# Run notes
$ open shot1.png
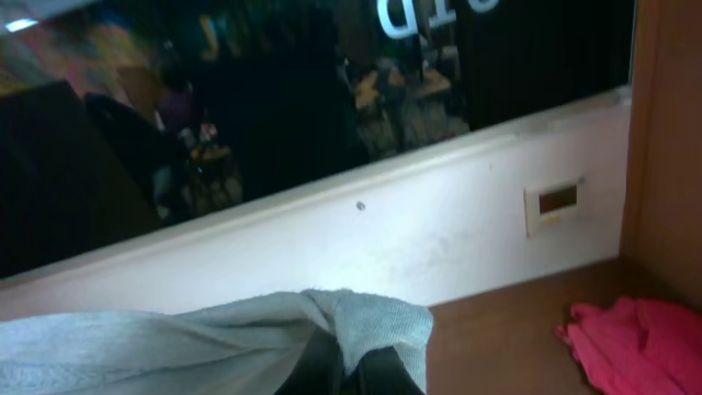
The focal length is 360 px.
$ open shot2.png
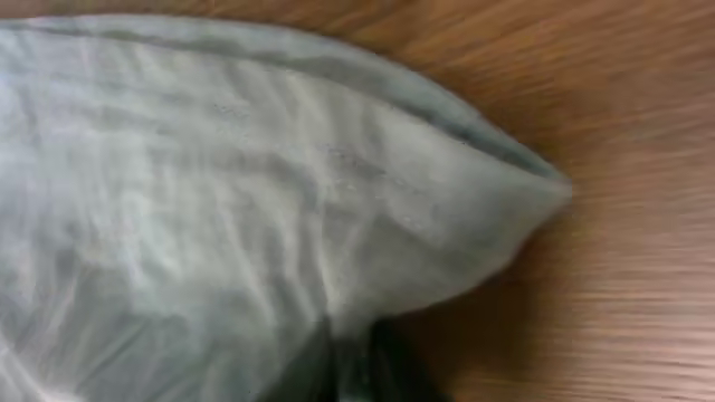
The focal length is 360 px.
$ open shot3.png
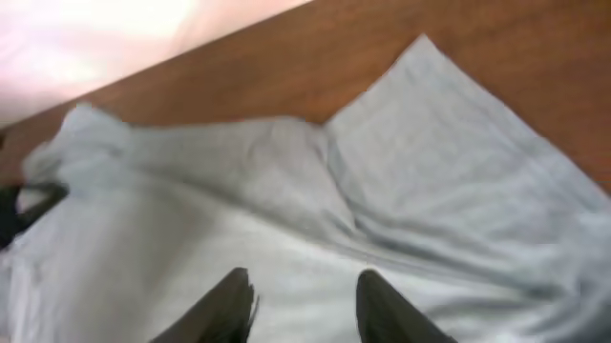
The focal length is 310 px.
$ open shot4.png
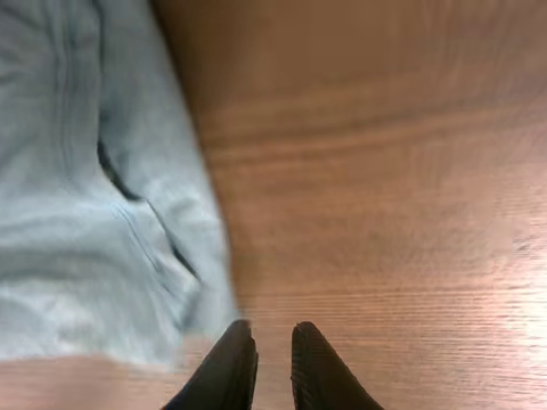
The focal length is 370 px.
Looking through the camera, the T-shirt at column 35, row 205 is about twenty-three centimetres away.
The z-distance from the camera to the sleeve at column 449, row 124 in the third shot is twenty-five centimetres.
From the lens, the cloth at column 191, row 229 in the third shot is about thirty-two centimetres away.
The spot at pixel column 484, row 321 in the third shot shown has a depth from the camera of twenty-one centimetres.
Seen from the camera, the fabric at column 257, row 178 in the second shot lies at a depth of ten centimetres.
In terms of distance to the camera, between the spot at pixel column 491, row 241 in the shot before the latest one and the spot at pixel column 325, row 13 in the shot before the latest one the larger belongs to the spot at pixel column 325, row 13 in the shot before the latest one.
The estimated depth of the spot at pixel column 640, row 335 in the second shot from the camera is seven centimetres.
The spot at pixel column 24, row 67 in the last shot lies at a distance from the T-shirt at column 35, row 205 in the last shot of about eight centimetres.
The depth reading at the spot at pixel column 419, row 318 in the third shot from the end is nine centimetres.
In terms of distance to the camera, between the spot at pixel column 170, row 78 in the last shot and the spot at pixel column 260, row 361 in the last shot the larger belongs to the spot at pixel column 260, row 361 in the last shot.
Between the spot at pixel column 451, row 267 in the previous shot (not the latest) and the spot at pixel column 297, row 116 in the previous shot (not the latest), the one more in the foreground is the spot at pixel column 451, row 267 in the previous shot (not the latest).
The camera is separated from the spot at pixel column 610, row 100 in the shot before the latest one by twenty-two centimetres.
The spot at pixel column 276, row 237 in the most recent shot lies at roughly twenty centimetres from the camera.
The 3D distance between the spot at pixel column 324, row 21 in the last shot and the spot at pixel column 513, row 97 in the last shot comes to eight centimetres.
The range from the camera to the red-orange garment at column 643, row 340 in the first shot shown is sixty-two centimetres.
